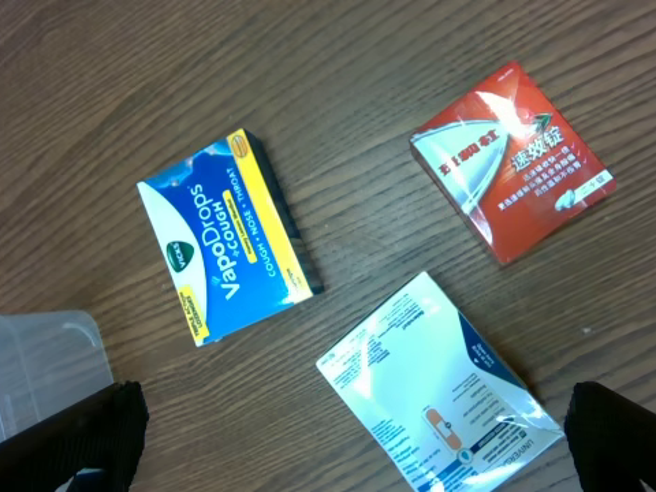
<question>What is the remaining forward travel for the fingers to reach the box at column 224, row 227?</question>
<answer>Along the gripper's pointing direction, the box at column 224, row 227 lies ahead of the fingertips by 17.6 cm.</answer>
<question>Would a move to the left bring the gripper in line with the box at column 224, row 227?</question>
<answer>yes</answer>
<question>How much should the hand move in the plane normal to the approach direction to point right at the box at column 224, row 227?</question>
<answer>To center the box at column 224, row 227 on the tool axis, the gripper moves 7.7 cm to the left and 3.1 cm down.</answer>
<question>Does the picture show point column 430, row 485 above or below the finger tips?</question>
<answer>Point column 430, row 485 appears below the finger tips in the picture.</answer>
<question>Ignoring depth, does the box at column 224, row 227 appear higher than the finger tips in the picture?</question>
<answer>Yes.</answer>
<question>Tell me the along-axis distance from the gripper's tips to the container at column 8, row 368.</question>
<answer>The fingertips would come level with the container at column 8, row 368 after a forward move of 10.3 cm.</answer>
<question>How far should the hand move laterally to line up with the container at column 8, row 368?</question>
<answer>Taken left-right from the claw, the container at column 8, row 368 is located 17.3 cm to the left.</answer>
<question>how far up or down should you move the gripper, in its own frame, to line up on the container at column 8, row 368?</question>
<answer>For the arm to point straight at the container at column 8, row 368, its up/down shift in the gripper frame is 7.8 cm down.</answer>
